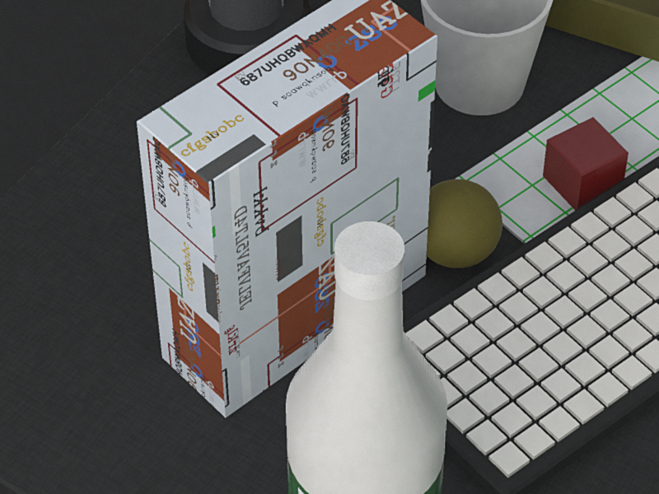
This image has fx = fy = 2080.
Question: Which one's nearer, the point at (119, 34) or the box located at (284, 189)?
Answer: the box located at (284, 189)

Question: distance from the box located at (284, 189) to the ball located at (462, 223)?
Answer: ~0.6 feet

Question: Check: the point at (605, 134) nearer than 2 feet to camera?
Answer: no

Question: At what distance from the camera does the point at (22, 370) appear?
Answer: ~4.0 feet

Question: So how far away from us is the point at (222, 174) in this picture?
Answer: ~3.4 feet

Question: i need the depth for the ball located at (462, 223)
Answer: ~4.0 feet

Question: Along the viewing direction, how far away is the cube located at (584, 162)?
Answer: ~4.2 feet

